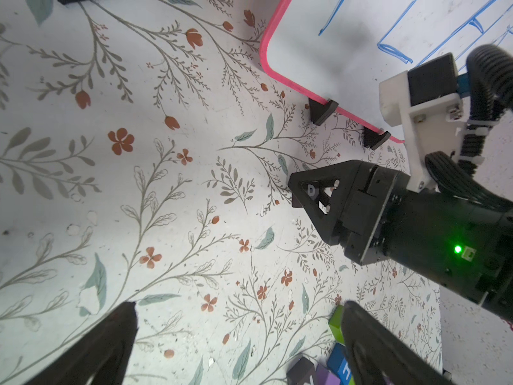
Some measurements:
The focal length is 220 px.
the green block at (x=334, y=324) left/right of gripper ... right
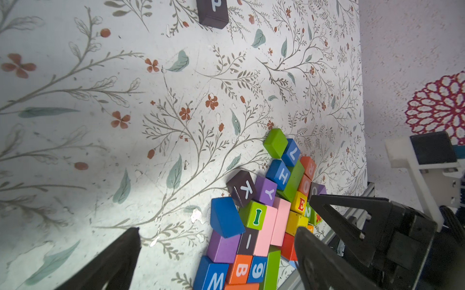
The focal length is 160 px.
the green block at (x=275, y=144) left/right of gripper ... right
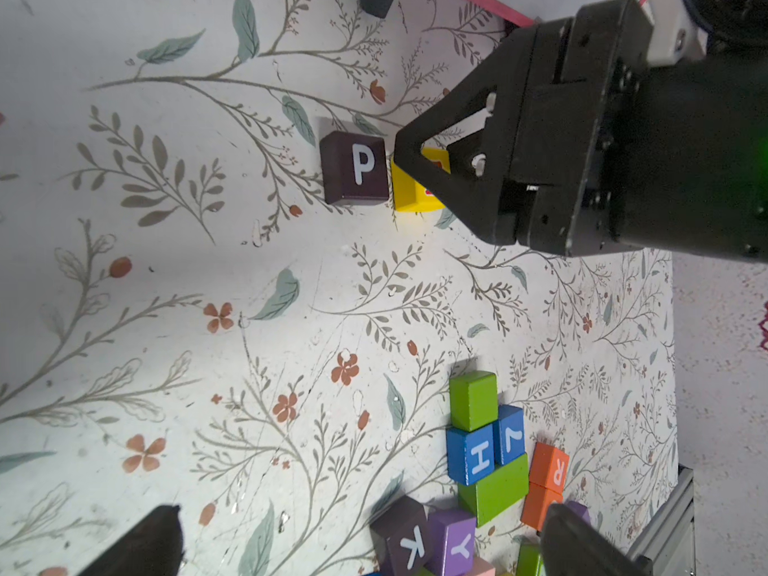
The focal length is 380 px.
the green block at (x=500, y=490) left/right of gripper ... right
